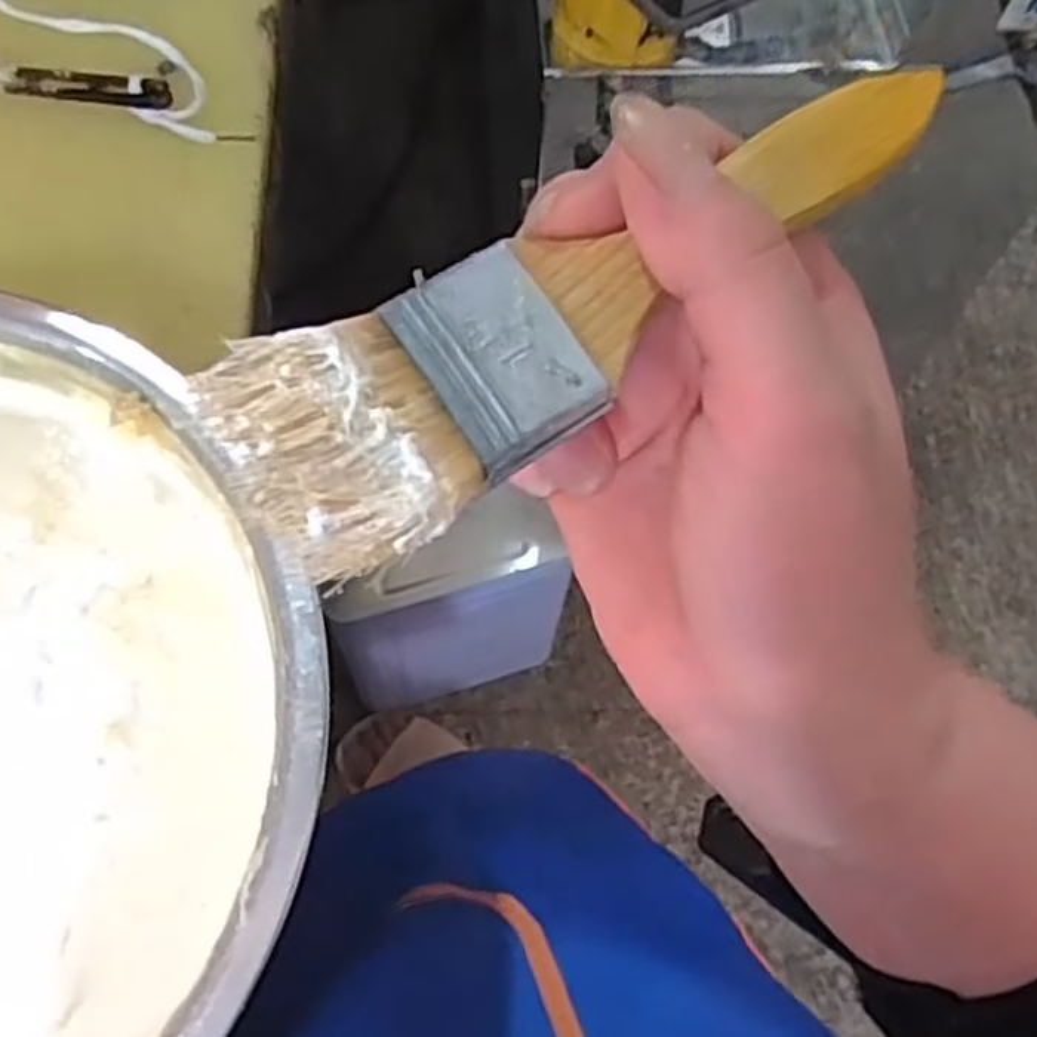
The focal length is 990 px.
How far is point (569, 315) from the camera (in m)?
0.166
